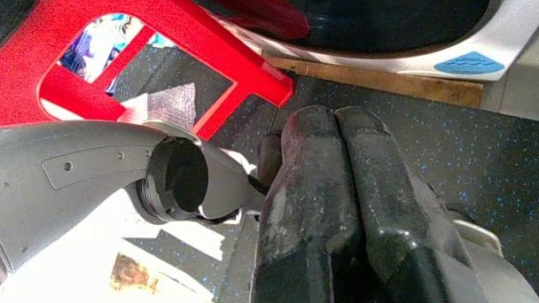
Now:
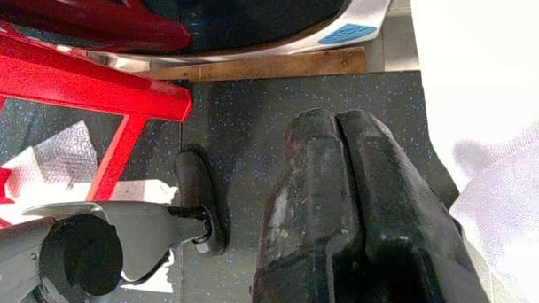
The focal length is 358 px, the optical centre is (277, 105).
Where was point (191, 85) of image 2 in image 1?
[296, 77]
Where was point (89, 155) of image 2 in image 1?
[190, 114]
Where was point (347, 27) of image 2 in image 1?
[472, 56]
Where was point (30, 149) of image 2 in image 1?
[145, 95]
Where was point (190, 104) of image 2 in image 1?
[290, 94]
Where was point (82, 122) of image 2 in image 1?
[192, 84]
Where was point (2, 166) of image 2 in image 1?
[120, 103]
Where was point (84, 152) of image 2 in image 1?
[186, 110]
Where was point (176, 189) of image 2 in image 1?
[254, 167]
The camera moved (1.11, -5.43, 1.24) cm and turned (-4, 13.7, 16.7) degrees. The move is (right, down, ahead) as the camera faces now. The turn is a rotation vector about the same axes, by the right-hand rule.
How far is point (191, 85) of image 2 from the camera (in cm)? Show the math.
In image 1: (296, 77)
Lens distortion: small
Without the rotation = (296, 77) rotated by (4, -13.7, -16.7) degrees = (198, 59)
Parallax in y = 59 - 85 = -26 px
Pixels from centre = 59 - 105 = -46 px
Depth = (focal length * move down - pixels from centre * move ahead) / parallax = (358 * (-5.43) - (-46) * 1.24) / (-26) = (-1943.94 - (-57.04)) / (-26) = -1886.9 / (-26) = 72.6 cm
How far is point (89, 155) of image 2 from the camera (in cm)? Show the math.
In image 1: (190, 114)
Lens distortion: small
Without the rotation = (190, 114) rotated by (4, -13.7, -16.7) degrees = (97, 129)
Parallax in y = 129 - 155 = -26 px
Pixels from centre = 129 - 105 = 24 px
Depth = (focal length * move down - pixels from centre * move ahead) / parallax = (358 * (-5.43) - 24 * 1.24) / (-26) = (-1943.94 - 29.76) / (-26) = -1973.7 / (-26) = 75.9 cm
